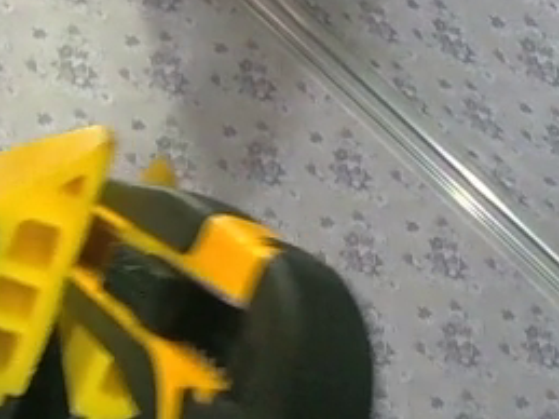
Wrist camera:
[INFO] which farther pixel (20, 273) or pixel (273, 273): pixel (20, 273)
[INFO] more remote of pixel (480, 171) and pixel (268, 389): pixel (480, 171)
[INFO] Euclidean pixel (480, 171)–pixel (318, 22): 9 inches
[INFO] pixel (454, 383) depth from viewpoint: 32 inches
[INFO] range to pixel (318, 22): 34 inches
[INFO] pixel (268, 389) to pixel (158, 255) straight line: 2 inches
[INFO] 3D dist pixel (273, 273) to pixel (454, 383): 29 inches
